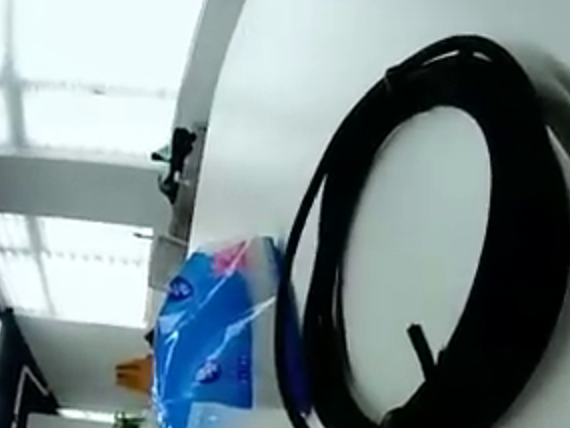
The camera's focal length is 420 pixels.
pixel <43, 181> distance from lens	2.83 meters
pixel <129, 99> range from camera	2.50 meters
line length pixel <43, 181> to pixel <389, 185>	3.26 meters
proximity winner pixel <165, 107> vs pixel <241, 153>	pixel <241, 153>
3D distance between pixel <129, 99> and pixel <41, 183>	1.02 meters
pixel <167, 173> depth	2.61 meters
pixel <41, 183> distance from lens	2.85 meters
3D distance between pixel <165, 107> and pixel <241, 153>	2.22 meters
